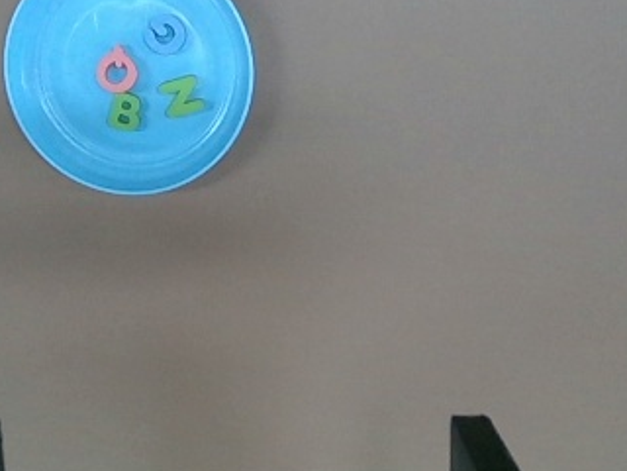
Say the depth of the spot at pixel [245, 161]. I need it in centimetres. approximately 62.7 centimetres
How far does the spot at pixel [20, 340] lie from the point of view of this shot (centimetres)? approximately 67.8 centimetres
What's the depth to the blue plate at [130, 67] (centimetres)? approximately 59.4 centimetres
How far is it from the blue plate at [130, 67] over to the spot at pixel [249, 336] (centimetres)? approximately 25.4 centimetres
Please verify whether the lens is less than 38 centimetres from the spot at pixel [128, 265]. nope
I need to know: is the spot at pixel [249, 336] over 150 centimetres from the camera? nope
